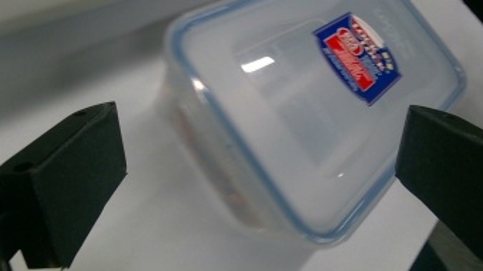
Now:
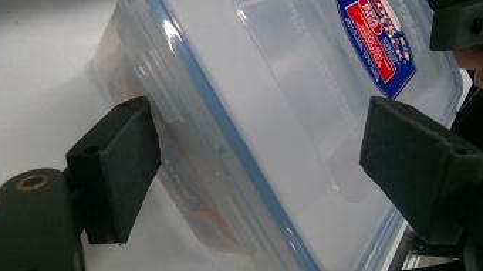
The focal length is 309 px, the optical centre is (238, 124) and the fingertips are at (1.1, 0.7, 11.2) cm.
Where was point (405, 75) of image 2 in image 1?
[388, 82]
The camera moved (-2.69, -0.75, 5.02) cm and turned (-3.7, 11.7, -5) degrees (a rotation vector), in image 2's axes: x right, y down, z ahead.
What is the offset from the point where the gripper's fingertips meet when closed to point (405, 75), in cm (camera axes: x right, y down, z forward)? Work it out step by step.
In image 1: (388, 82)
Lens distortion: small
With the camera's turn undone = (388, 82) rotated by (3.7, -11.7, 5) degrees = (321, 75)
Parallax in x = 321 - 405 = -84 px
Pixels from centre = 321 - 238 = 83 px
Depth = (focal length * move right - pixels from centre * move ahead) / parallax = (309 * (-2.69) - 83 * 5.02) / (-84) = (-831.21 - 416.66) / (-84) = -1247.87 / (-84) = 14.9 cm
Right of the camera = (x - centre x) * depth / focal length = (405 - 238) * 14.9 / 309 = 8.1 cm
Down from the camera = (y - centre y) * depth / focal length = (75 - 124) * 14.9 / 309 = -2.4 cm
From the fingertips = (right, down, depth) - fingertips = (8.1, -2.4, 14.9) - (1.1, 0.7, 11.2) = (7.0, -3.1, 3.7) cm
Is that point where the fingertips would close? no
